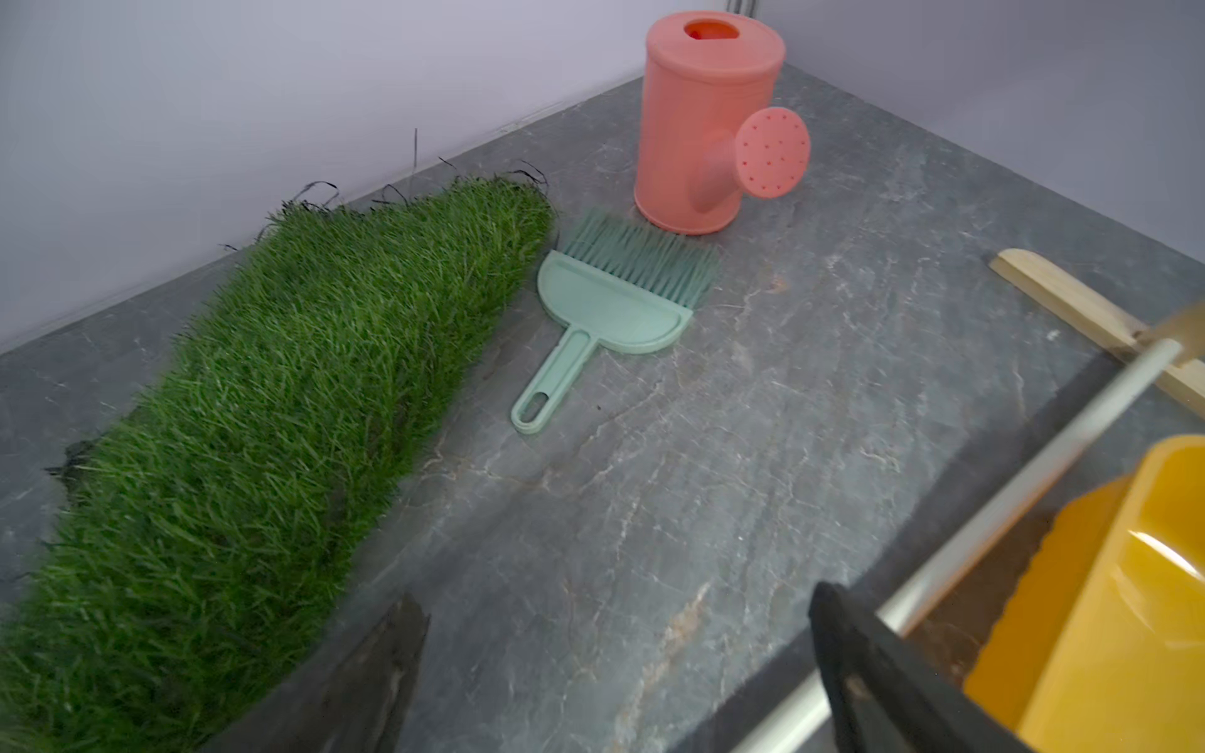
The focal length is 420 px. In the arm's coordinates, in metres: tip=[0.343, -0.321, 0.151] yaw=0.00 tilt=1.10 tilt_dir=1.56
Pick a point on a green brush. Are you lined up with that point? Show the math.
Green brush: pixel (614, 300)
Going straight down, the gripper lands at: (603, 657)
Error right in the picture: about 0.007 m
Error up in the picture: about 0.207 m
Picture right, in the arm's axes = (cos(yaw), sin(yaw)) = (cos(0.00), sin(0.00)) = (1.000, 0.000)
Picture up, in the arm's axes = (-sin(yaw), cos(yaw)) = (0.000, 1.000)
Move = error right * picture right + error up * picture up = 0.007 * (1.000, 0.000) + 0.207 * (0.000, 1.000) = (0.007, 0.207) m
Goal = tip + move = (0.343, -0.321) + (0.007, 0.207) = (0.350, -0.114) m
Length of the move = sqrt(0.007^2 + 0.207^2) = 0.207 m
Lined up (within 0.02 m)? 0.207 >= 0.02, so no
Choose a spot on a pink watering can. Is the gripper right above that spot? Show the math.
Pink watering can: pixel (712, 124)
Going straight down, the gripper lands at: (603, 657)
Error right in the picture: about 0.070 m
Error up in the picture: about 0.275 m
Picture right, in the arm's axes = (cos(yaw), sin(yaw)) = (cos(0.00), sin(0.00)) = (1.000, 0.000)
Picture up, in the arm's axes = (-sin(yaw), cos(yaw)) = (0.000, 1.000)
Move = error right * picture right + error up * picture up = 0.070 * (1.000, 0.000) + 0.275 * (0.000, 1.000) = (0.070, 0.275) m
Goal = tip + move = (0.343, -0.321) + (0.070, 0.275) = (0.413, -0.046) m
Length of the move = sqrt(0.070^2 + 0.275^2) = 0.284 m
Lined up (within 0.02 m)? 0.284 >= 0.02, so no
